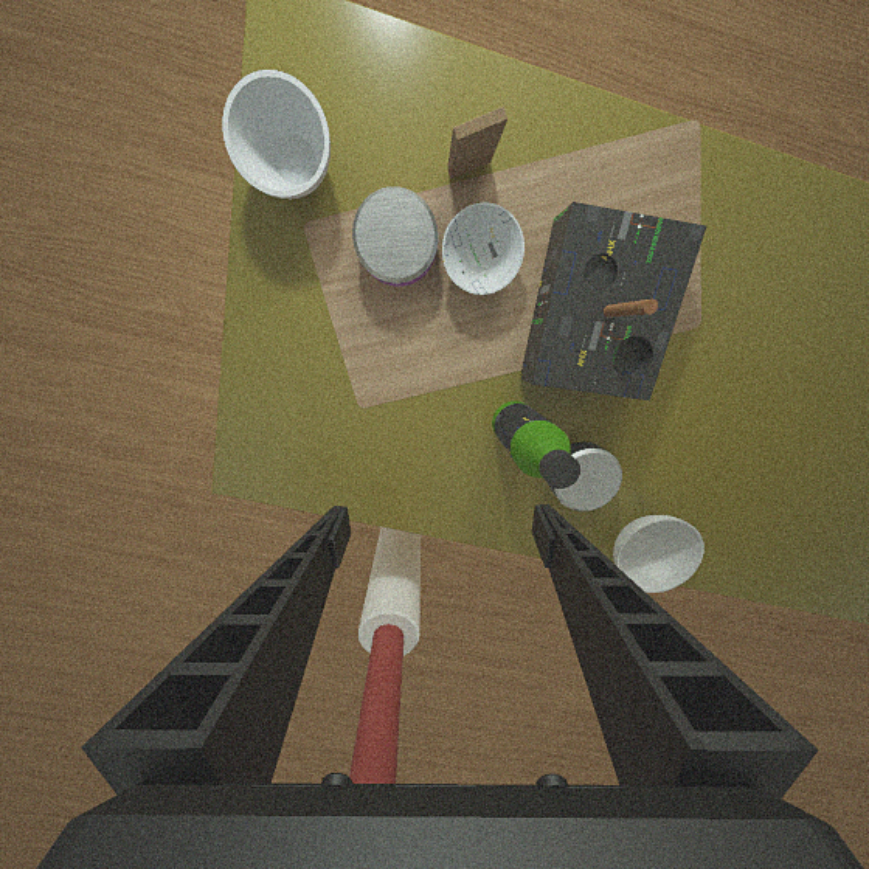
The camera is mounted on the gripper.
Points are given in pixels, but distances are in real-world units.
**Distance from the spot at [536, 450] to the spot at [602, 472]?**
Approximately 16.8 cm

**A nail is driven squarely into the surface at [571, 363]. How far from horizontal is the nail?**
Approximately 90 deg

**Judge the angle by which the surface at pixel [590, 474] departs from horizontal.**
Approximately 0 deg

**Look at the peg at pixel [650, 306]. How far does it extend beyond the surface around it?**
Approximately 6.6 cm

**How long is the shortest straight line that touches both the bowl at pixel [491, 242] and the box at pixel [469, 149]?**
Approximately 3.6 cm

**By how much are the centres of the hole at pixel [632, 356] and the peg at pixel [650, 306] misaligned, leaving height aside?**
Approximately 5.6 cm

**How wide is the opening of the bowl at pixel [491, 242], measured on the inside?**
Approximately 8.0 cm

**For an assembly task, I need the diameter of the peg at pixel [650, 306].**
Approximately 1.2 cm

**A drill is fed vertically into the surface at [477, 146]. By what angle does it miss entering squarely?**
Approximately 90 deg

